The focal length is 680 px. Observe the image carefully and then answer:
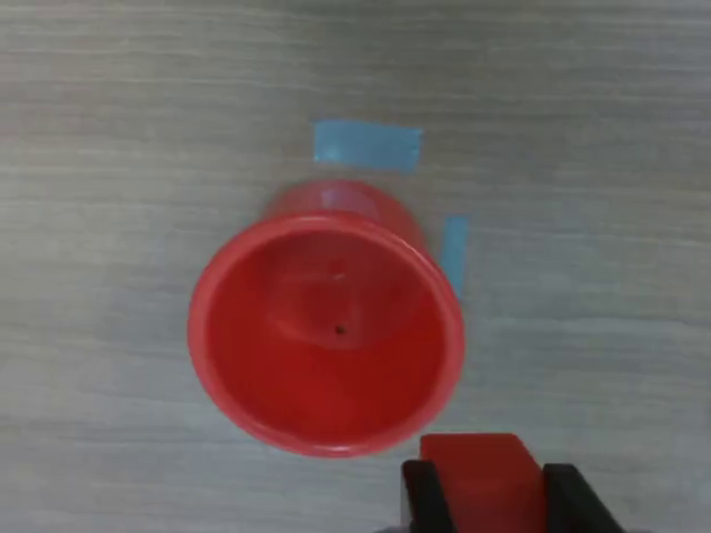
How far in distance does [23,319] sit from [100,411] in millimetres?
58

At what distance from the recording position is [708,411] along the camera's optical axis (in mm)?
322

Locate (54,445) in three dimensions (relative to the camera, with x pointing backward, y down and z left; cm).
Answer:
(-34.7, 9.0, 15.1)

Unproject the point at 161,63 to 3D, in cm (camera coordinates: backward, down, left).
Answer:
(-27.0, -8.1, 7.6)

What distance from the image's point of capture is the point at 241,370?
25.9 cm

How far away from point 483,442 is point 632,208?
159mm

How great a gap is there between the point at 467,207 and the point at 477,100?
4.4 centimetres

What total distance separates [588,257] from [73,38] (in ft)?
0.749

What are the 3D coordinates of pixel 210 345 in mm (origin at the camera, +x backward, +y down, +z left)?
(-236, 27, 50)

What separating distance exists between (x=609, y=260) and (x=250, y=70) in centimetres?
17.0

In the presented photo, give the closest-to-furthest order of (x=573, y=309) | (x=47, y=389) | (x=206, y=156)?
(x=206, y=156) < (x=573, y=309) < (x=47, y=389)

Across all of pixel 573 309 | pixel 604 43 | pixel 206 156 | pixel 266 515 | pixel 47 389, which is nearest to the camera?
pixel 604 43

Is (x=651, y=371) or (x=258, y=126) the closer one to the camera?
(x=258, y=126)

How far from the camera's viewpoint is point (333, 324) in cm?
30.6

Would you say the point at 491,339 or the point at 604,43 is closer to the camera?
the point at 604,43

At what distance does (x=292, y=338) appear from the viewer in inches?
12.02

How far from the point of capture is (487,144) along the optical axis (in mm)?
277

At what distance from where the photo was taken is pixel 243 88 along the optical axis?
272 mm

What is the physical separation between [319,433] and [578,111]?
0.161 meters

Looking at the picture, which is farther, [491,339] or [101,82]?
[491,339]

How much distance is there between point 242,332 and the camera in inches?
10.73

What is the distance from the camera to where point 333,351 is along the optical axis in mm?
306

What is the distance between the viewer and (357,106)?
27.3cm
